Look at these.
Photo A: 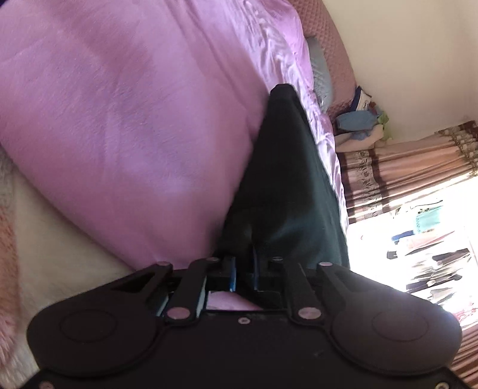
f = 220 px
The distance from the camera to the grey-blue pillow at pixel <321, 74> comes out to 1.48 meters.
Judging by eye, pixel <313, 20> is 1.39 meters from the camera.
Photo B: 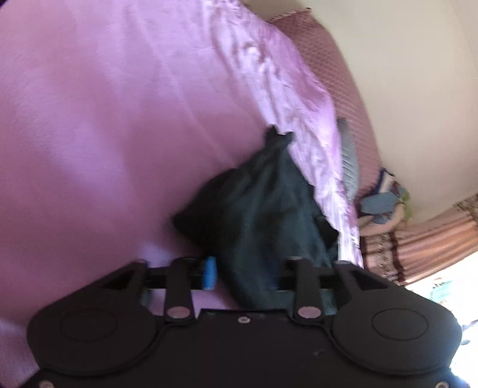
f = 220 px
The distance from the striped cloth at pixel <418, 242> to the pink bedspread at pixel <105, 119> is 2.40 meters.
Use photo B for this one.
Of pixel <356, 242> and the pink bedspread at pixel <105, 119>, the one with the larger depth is pixel <356, 242>.
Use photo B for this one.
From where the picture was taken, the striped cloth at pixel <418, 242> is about 1.64 meters away.
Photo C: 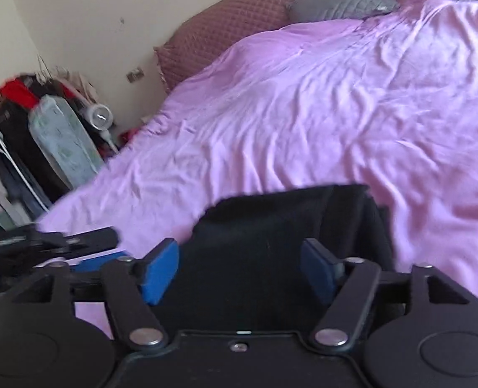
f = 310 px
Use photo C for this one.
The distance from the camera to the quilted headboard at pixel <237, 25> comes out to 1.81 meters.
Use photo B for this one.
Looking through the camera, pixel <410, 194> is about 2.11 meters away.
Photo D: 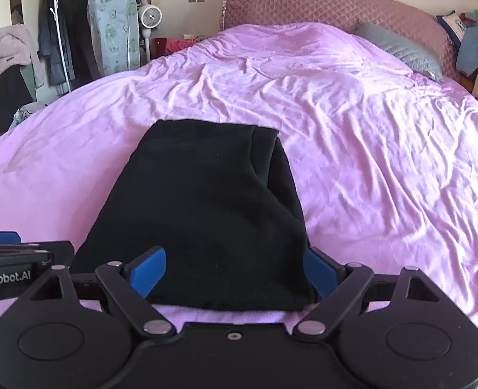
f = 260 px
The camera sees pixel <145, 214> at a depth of 0.30 meters.
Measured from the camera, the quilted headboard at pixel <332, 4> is 1.41 meters away.
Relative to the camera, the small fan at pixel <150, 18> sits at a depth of 1.78 meters.
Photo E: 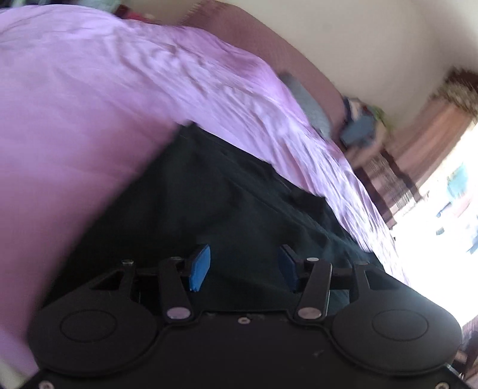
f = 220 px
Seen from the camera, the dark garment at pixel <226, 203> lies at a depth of 0.23 meters.
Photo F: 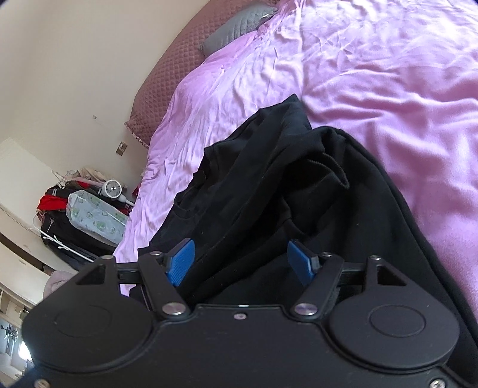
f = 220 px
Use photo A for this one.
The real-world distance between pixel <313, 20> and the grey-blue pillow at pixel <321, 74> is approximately 0.55 meters.
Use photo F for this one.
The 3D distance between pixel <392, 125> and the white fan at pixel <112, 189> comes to 2.53 meters.
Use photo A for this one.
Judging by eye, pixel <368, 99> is 1.98 meters from the camera.
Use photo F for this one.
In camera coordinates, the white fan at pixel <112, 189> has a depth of 2.17 meters.
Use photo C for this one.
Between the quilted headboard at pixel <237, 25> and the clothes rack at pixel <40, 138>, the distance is 1.50 meters.
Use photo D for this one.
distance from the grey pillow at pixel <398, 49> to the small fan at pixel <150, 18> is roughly 1.95 meters
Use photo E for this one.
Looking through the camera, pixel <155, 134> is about 0.26 meters away.
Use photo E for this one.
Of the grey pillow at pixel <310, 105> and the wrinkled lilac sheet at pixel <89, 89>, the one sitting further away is the grey pillow.
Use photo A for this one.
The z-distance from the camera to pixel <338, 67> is 1.68 meters.
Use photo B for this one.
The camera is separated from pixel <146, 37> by 0.15 meters.
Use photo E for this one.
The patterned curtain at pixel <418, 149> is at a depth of 1.59 meters.
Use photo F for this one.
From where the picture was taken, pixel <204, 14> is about 1.43 meters away.
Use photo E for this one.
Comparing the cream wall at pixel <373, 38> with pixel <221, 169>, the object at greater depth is the cream wall at pixel <373, 38>.
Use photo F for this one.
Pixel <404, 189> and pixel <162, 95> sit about 1.97 meters from each other.
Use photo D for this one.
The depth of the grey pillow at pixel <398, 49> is 1.19 meters.
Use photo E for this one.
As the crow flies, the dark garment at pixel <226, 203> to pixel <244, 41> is 1.88 meters.
